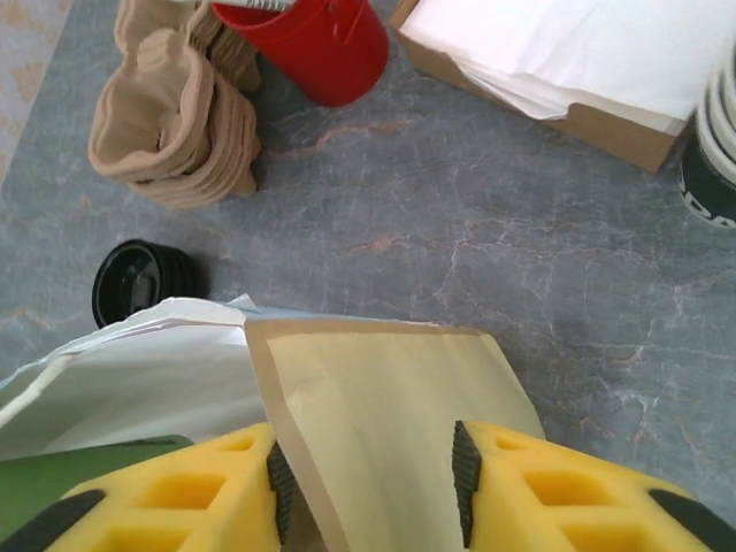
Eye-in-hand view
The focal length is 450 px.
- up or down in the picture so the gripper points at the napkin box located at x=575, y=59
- up
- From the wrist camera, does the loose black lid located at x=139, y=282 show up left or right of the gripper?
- left
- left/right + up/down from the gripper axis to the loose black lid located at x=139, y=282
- left by 21.6 centimeters and down by 11.7 centimeters
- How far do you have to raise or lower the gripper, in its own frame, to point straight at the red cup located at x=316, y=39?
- up by 8.2 centimeters
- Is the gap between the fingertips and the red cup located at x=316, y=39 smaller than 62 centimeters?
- yes
